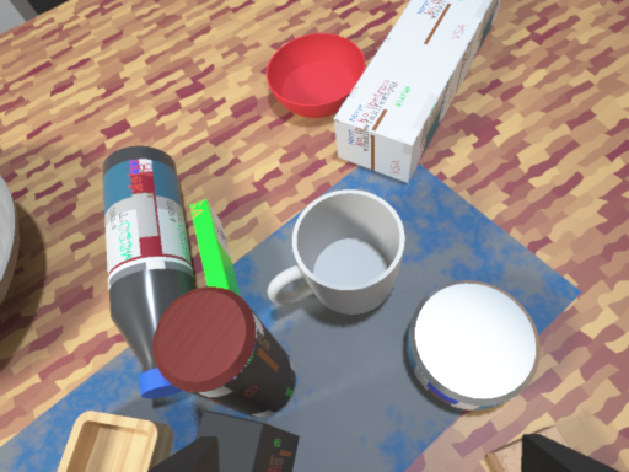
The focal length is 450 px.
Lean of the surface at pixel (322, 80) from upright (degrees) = 90
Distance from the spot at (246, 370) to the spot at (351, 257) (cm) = 17.3
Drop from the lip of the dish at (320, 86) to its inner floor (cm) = 2.6
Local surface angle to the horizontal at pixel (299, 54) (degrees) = 68
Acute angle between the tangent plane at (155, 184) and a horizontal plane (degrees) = 42
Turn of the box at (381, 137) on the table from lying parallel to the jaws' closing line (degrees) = 61
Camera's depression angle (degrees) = 62
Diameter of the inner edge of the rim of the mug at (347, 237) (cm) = 7.2
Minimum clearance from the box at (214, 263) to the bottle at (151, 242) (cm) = 1.0
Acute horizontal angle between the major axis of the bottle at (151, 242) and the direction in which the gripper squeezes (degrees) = 75
